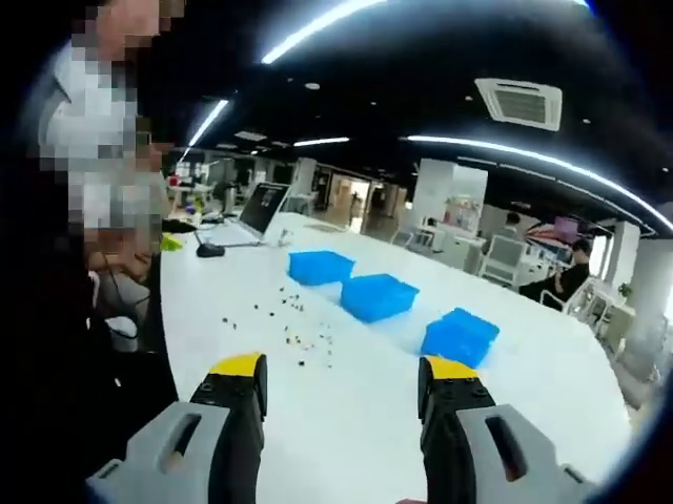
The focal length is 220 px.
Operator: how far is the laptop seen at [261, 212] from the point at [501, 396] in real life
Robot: Somewhere around 99.1 centimeters.
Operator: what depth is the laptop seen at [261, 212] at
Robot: About 89.9 centimeters from the camera.
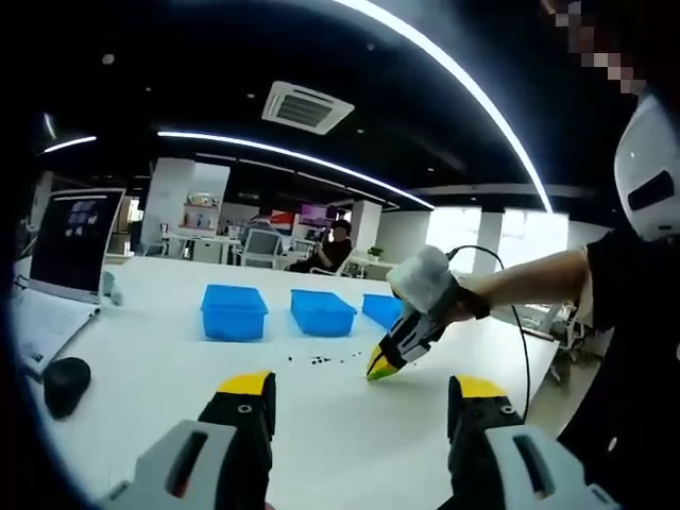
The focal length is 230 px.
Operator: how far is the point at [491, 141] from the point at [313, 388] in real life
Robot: Somewhere around 308.7 centimeters.
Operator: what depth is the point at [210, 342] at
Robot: About 29.6 centimeters from the camera.
